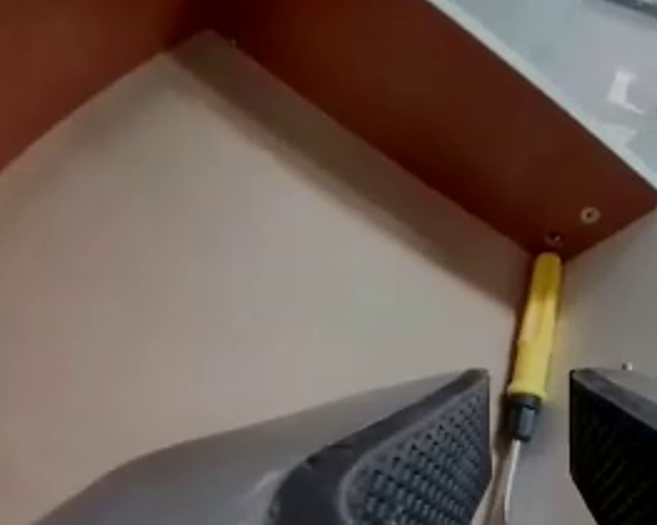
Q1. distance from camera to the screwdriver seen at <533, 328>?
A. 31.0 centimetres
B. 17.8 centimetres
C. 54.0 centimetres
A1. B

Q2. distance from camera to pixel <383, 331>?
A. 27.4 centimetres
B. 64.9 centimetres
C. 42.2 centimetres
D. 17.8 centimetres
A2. D

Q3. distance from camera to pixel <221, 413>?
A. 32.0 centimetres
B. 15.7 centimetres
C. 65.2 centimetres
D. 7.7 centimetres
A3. B

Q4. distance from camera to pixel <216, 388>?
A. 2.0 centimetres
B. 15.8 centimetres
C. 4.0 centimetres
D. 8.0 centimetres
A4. B

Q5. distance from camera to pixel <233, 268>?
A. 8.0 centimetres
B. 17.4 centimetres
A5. B

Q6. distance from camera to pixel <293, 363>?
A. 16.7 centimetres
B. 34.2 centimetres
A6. A

